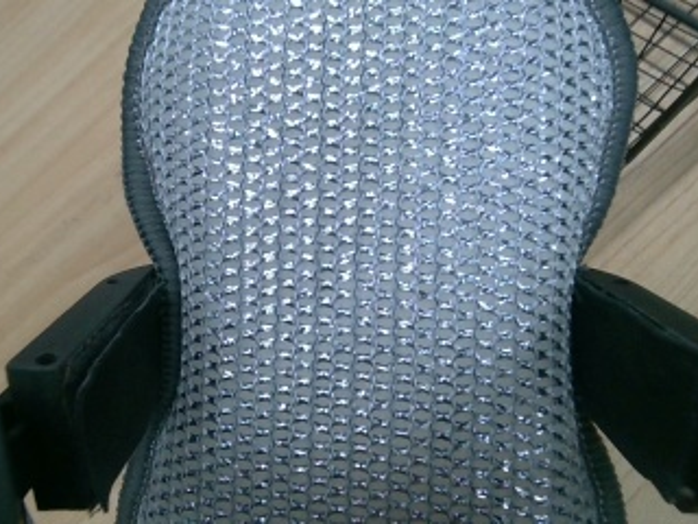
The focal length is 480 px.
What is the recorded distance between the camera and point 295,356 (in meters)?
0.078

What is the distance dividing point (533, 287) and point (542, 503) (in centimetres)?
3.6

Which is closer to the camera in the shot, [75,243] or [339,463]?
[339,463]

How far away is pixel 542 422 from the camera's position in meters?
0.082

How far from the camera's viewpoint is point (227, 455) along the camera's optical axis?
78 millimetres

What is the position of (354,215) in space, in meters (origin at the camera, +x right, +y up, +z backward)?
(0.001, 0.008, -0.078)

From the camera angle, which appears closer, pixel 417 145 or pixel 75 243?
pixel 417 145

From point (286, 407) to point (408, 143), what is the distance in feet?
0.157

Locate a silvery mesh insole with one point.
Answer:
(369, 219)

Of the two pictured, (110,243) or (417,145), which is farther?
(110,243)

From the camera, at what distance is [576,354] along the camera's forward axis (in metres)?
0.085

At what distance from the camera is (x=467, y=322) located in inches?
3.15

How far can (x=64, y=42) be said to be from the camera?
0.274 meters

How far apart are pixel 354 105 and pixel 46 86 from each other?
275mm

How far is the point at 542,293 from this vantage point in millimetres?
81

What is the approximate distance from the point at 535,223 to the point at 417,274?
21 millimetres

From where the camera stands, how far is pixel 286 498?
0.078 meters

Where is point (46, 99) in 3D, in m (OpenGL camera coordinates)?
(-0.179, 0.097, -0.265)
